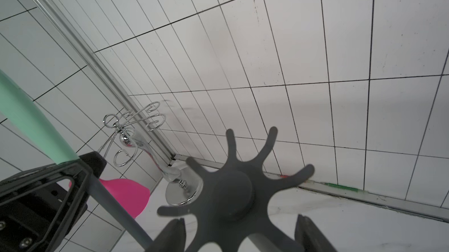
Give the two-axis move, ignoring depth, that centers the gripper on the mint-green handle. Answer in a sentence. -> To center the mint-green handle on the tool axis, the gripper moves 0.160 m to the left and 0.021 m up.
Would the hand remain short of the mint-green handle following a 0.03 m forward move along its axis? Yes or no? -> Yes
